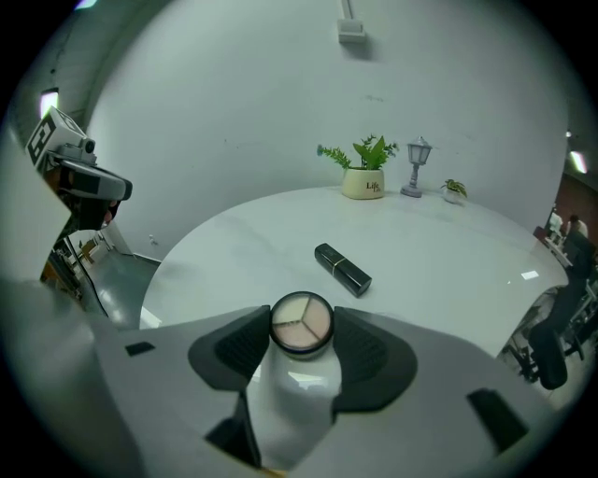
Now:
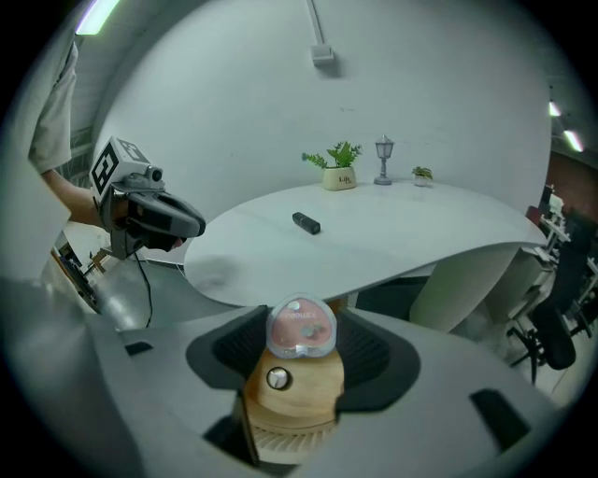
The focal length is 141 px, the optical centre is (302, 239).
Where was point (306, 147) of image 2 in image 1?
[323, 140]
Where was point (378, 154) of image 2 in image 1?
[411, 158]
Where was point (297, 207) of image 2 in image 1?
[314, 224]
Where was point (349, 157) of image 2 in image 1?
[381, 157]
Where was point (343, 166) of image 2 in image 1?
[371, 168]
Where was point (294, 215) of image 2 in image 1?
[320, 248]
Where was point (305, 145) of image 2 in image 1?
[323, 137]
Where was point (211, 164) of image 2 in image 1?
[203, 154]
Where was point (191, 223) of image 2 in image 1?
moved
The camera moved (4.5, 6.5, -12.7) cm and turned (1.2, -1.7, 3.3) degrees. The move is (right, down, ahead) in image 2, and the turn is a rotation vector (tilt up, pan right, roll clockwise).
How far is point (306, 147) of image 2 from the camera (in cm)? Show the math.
Same point in image 1: (323, 140)
Lens distortion: too large to triangulate
Estimated depth ≈ 58.5 cm
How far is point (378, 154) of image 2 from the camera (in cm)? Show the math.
Same point in image 1: (411, 158)
Lens distortion: too large to triangulate
Estimated depth ≈ 47.0 cm
